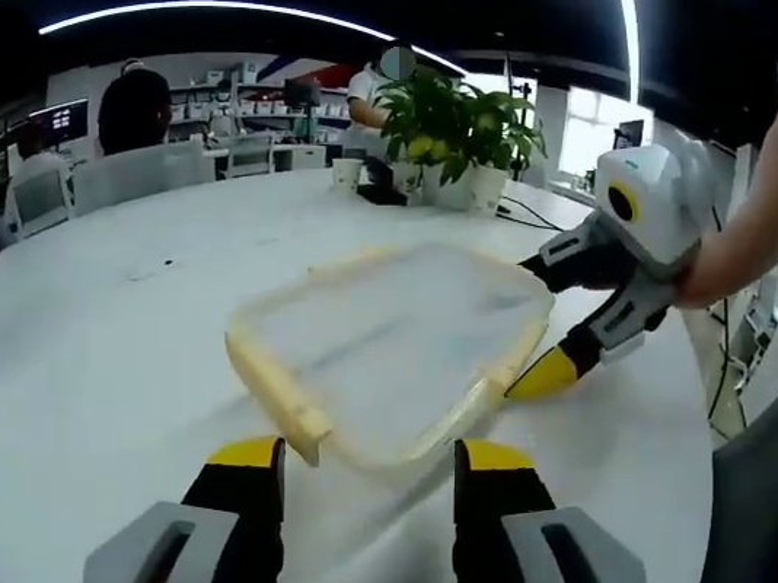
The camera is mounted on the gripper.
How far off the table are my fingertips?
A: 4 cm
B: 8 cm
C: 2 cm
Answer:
A
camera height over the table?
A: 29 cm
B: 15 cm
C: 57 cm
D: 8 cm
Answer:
B
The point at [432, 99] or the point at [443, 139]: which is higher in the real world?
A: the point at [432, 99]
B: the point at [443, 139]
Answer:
A
